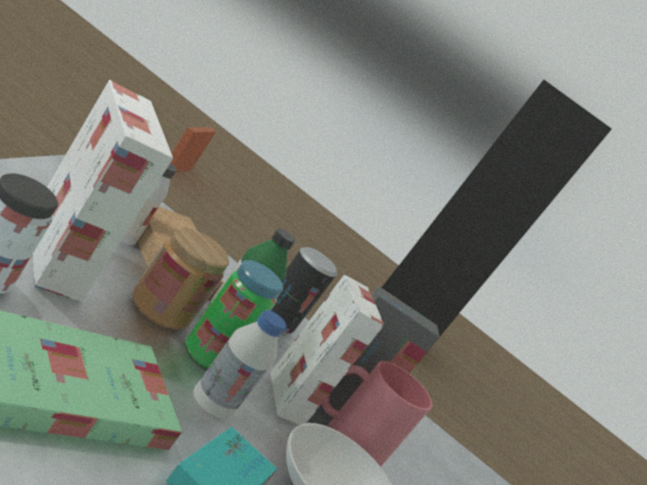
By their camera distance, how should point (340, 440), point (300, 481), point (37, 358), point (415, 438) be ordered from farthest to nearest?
point (415, 438) → point (340, 440) → point (300, 481) → point (37, 358)

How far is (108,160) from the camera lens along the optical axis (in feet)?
2.619

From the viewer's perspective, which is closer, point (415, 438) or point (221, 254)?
point (221, 254)

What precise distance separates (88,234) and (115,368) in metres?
0.159

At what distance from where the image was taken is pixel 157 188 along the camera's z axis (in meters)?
1.035

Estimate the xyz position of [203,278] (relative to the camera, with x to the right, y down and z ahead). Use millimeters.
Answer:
(-146, 44, 913)

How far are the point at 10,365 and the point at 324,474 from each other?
381 millimetres

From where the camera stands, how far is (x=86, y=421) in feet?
2.243

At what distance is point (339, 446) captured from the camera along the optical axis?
90.4 centimetres

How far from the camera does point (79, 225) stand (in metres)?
0.821

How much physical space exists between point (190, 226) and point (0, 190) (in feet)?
1.410

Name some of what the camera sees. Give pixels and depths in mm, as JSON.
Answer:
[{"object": "jar", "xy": [10, 230], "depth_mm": 748}, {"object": "mug", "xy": [381, 409], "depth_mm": 907}, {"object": "box", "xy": [222, 473], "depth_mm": 732}]

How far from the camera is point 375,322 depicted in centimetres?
89.0

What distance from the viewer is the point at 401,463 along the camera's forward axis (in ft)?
3.342

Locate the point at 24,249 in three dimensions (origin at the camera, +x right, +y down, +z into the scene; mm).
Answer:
(-304, 8, 768)

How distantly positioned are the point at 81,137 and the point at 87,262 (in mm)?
166

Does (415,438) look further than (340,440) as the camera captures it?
Yes

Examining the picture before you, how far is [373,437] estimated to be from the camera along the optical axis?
91.6cm
